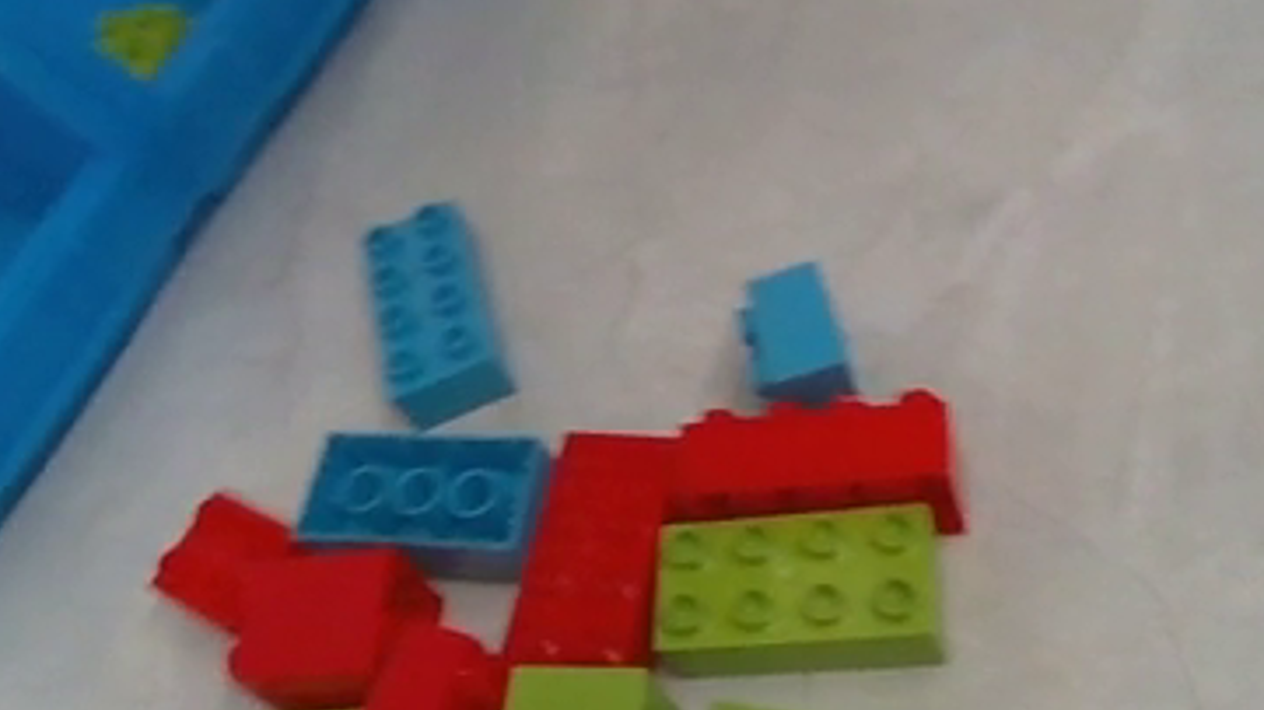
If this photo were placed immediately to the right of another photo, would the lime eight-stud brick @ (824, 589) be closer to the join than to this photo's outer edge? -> no
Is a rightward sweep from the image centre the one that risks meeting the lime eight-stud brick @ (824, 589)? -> yes
